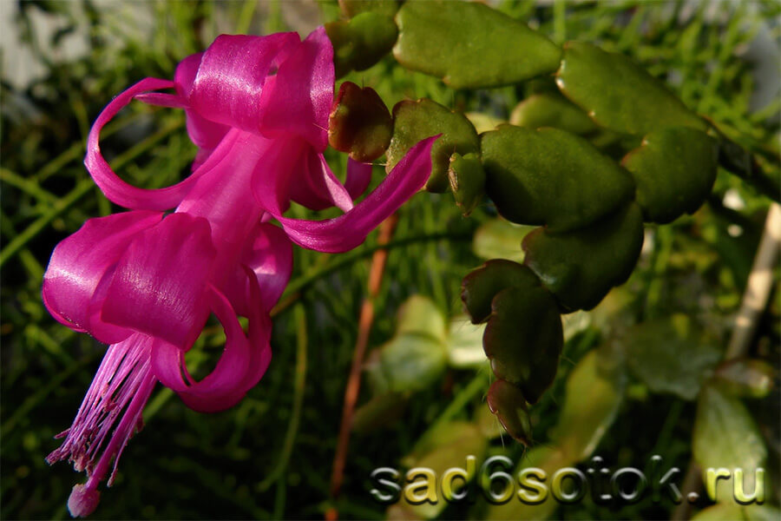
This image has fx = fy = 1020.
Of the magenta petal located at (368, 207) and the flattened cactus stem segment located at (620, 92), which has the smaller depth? It looks like the magenta petal is nearer.
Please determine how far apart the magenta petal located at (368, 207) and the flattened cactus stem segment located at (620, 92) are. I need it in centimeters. Looks like 5.9 centimeters.
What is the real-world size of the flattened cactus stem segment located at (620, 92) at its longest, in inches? About 1.0 inches, I think.
